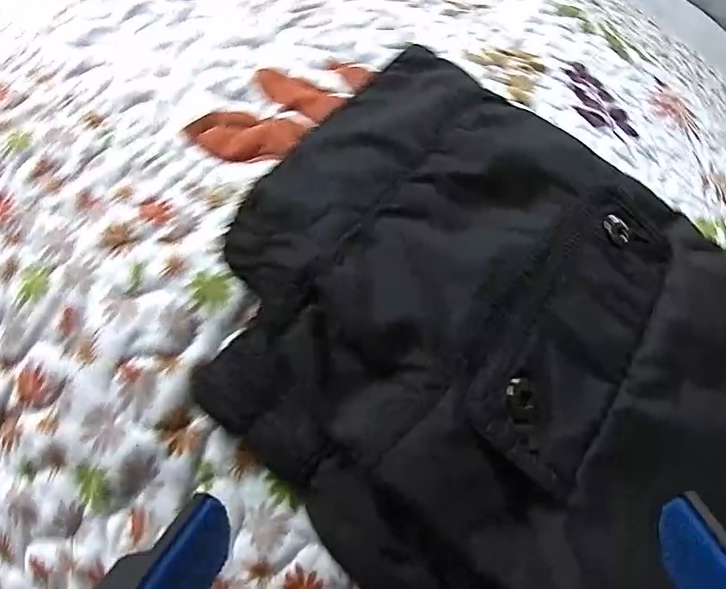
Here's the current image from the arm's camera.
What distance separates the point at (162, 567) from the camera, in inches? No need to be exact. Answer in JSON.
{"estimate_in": 3}

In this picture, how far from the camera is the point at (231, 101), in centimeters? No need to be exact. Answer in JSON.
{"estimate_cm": 21}

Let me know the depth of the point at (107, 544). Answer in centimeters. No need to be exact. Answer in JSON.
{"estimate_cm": 12}

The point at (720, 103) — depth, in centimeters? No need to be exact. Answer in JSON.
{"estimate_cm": 49}

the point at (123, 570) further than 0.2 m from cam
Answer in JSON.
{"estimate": false}

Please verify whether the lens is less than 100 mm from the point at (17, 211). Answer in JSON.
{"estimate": false}

